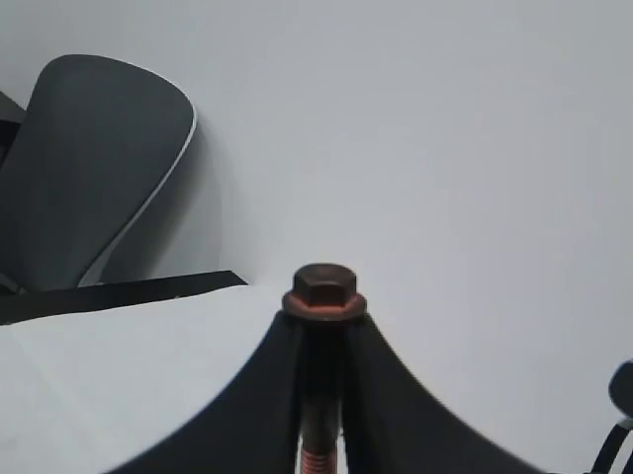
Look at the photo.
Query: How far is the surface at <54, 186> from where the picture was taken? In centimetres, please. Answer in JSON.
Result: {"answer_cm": 99.4}
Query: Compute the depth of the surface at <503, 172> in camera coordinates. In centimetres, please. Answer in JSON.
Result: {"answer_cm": 60.4}
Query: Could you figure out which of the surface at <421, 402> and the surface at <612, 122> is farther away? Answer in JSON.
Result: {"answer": "surface at <612, 122>"}
